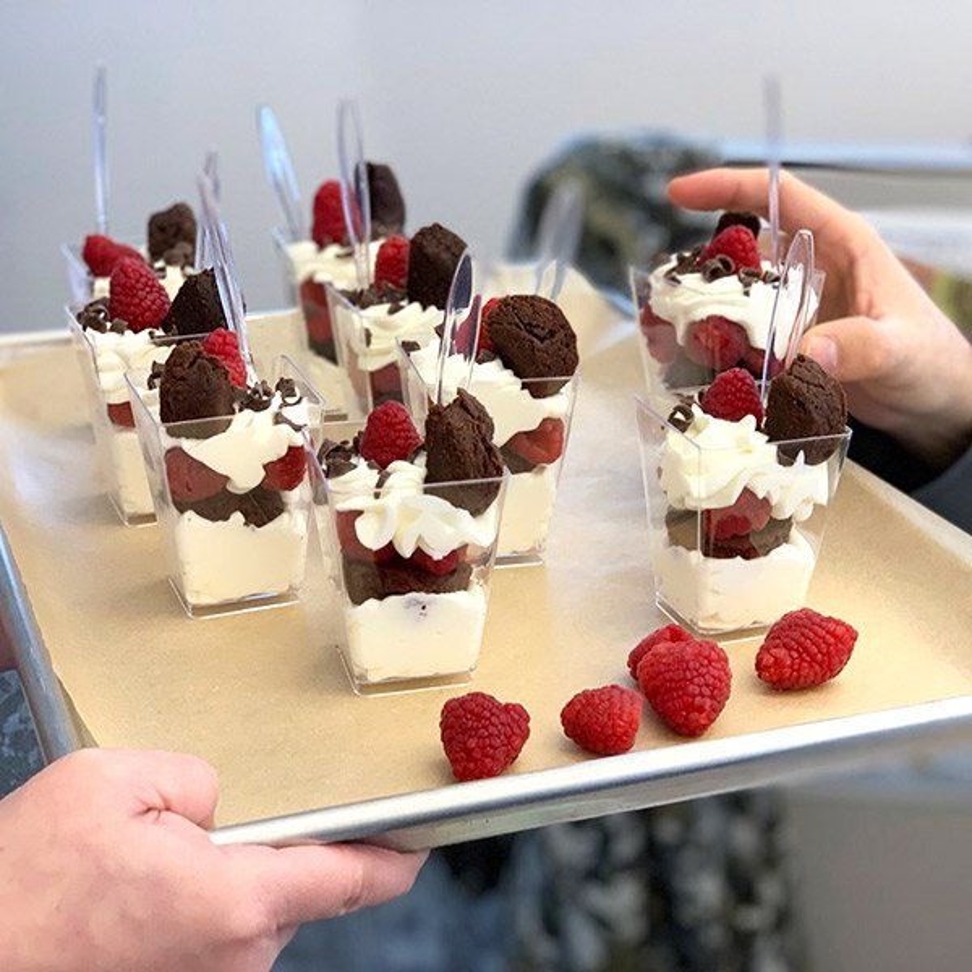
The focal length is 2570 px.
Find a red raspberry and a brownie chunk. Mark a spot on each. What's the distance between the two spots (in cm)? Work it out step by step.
Red raspberry: at (804, 650), depth: about 63.4 cm
Brownie chunk: at (462, 452), depth: about 62.5 cm
Difference across the image: about 9.7 cm
Depth difference = 63.4 - 62.5 = 0.9 cm
Distance = sqrt(difference across the image^2 + depth difference^2) = sqrt(9.7^2 + 0.9^2) = 9.7 cm
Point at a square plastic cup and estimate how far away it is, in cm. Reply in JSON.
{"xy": [232, 501], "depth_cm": 68.9}
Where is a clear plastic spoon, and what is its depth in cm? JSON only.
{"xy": [225, 269], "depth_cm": 70.0}
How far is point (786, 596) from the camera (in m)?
0.673
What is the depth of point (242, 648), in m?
0.672
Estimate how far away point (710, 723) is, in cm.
61.4
